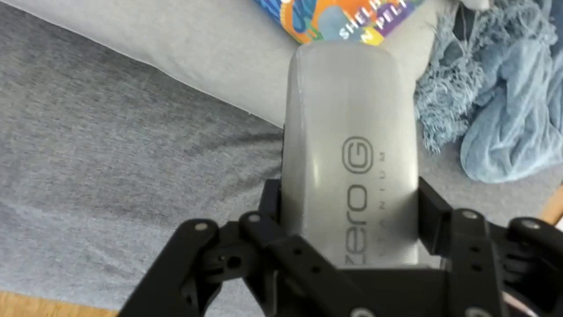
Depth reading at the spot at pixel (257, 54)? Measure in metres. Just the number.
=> 0.449
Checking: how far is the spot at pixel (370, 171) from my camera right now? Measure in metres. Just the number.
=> 0.142
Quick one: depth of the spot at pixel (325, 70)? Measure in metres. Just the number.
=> 0.151
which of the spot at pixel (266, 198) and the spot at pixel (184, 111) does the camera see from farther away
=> spot at pixel (184, 111)
